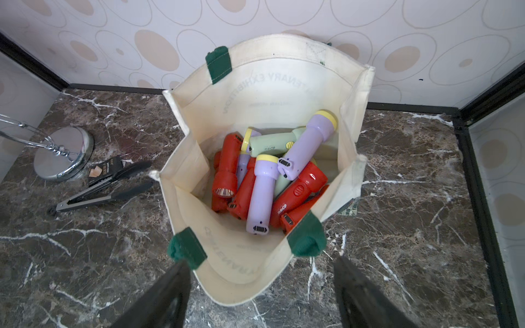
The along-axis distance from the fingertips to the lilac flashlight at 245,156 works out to 26.7 centimetres.
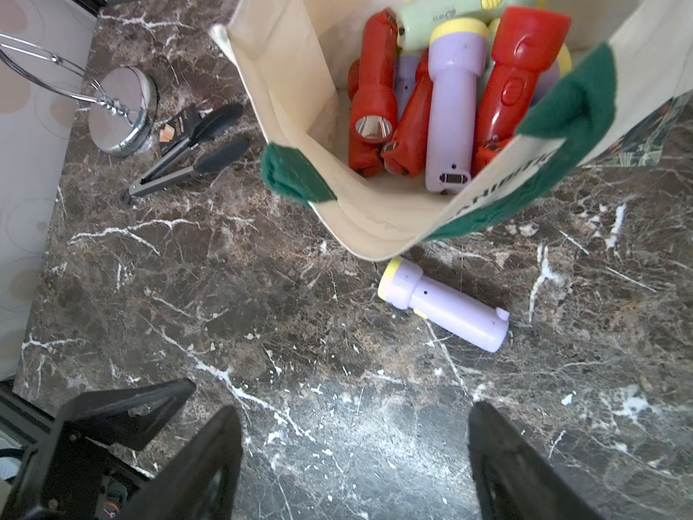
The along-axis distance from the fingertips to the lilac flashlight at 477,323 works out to 16.1 centimetres.
